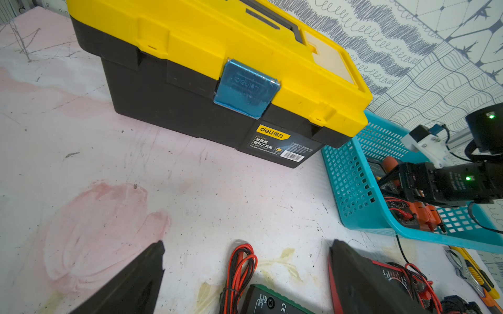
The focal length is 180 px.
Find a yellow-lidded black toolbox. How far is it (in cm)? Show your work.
Pixel: (218, 67)
Edge pixels: (70, 18), (363, 110)
Span in the image = sqrt((363 - 70)^2 + (110 - 18)^2) = 307 px
Actual span: about 33.2 cm
Depth = focal length * actual span / span in the image = 180 * 33.2 / 307 = 19.5 cm
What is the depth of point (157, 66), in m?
0.197
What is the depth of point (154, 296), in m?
0.085
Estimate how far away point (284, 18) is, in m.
0.273
